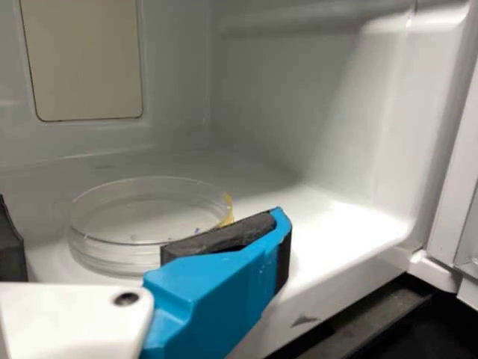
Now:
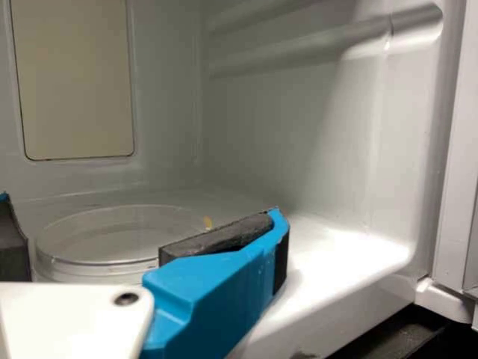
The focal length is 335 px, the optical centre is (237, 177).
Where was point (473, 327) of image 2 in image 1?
[457, 296]
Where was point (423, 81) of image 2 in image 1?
[441, 65]
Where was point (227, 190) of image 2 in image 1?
[234, 154]
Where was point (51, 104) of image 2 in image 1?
[60, 63]
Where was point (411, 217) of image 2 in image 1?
[413, 196]
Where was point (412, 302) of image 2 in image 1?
[405, 271]
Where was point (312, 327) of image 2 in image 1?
[316, 295]
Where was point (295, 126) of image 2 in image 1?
[307, 97]
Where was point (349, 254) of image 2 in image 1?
[351, 227]
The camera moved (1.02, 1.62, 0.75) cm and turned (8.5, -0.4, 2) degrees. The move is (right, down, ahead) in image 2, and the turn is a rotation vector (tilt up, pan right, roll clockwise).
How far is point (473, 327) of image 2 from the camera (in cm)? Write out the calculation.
Same point in image 1: (457, 296)
Lens distortion: small
Without the rotation = (457, 296) rotated by (-8.5, 0.4, -2) degrees = (480, 348)
Parallax in y = 348 - 327 = 21 px
Pixels from centre = 348 - 177 = 171 px
Depth = (focal length × move down - pixels from centre × move ahead) / parallax = (335 × 1.62 - 171 × 0.75) / 21 = (542.7 - 128.25) / 21 = 414.45 / 21 = 19.7 cm
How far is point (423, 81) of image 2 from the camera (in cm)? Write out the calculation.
Same point in image 1: (441, 65)
Lens distortion: small
Without the rotation = (441, 65) rotated by (-8.5, 0.4, -2) degrees = (433, 111)
Parallax in y = 111 - 81 = 30 px
Pixels from centre = 111 - 177 = -66 px
Depth = (focal length × move down - pixels from centre × move ahead) / parallax = (335 × 1.62 - (-66) × 0.75) / 30 = (542.7 - (-49.5)) / 30 = 592.2 / 30 = 19.7 cm
